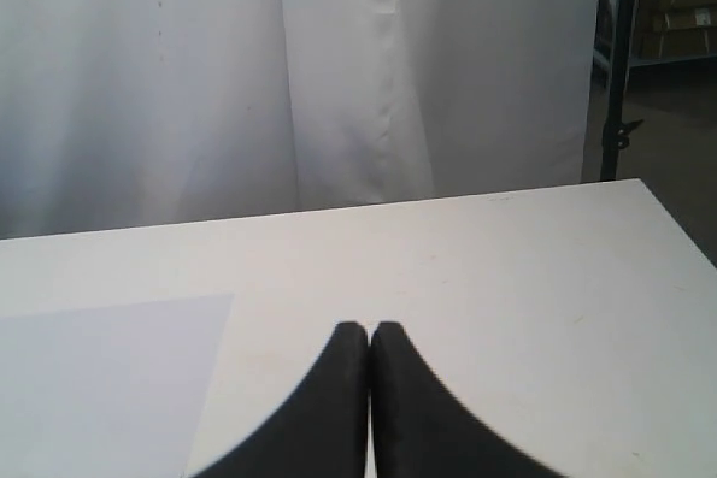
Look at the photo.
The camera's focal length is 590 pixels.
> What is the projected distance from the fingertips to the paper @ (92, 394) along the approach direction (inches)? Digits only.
11.4
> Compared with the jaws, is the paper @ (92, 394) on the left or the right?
left
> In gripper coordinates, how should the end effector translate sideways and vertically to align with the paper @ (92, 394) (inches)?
left by 8.0 / down by 7.9
